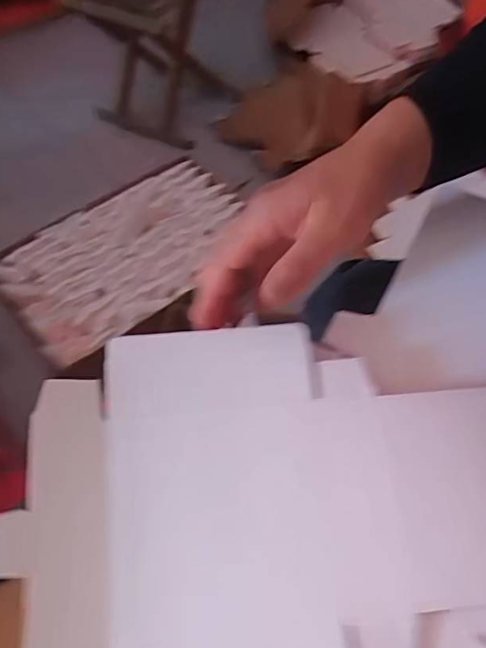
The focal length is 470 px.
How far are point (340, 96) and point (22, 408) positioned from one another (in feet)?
3.455

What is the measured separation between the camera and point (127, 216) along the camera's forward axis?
37.33 inches

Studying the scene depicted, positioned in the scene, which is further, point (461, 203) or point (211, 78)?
point (211, 78)

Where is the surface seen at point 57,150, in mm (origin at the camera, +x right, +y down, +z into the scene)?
(-403, -375, 1154)

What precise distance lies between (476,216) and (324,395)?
8.62 inches

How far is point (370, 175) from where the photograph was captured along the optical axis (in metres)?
0.279

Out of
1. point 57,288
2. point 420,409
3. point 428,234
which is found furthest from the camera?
point 57,288

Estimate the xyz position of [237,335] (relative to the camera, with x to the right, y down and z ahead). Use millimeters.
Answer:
(-2, 9, 308)

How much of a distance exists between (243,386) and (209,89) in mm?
1187

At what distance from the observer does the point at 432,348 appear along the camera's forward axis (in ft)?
1.073

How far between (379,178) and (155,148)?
0.976 metres

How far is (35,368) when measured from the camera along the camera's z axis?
1.091 meters

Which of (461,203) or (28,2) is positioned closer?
(461,203)

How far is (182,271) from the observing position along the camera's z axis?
2.860ft

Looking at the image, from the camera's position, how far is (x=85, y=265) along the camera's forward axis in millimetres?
888

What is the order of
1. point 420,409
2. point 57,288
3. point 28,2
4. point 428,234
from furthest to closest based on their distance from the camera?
point 28,2 → point 57,288 → point 428,234 → point 420,409

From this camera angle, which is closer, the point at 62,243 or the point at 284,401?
the point at 284,401

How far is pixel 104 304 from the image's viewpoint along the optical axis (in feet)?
2.739

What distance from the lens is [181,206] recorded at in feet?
3.169

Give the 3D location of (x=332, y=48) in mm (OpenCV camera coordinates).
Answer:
(246, -721, 1323)

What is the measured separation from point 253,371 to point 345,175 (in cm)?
12.9

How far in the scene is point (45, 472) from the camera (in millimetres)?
266

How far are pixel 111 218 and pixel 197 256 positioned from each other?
7.44 inches
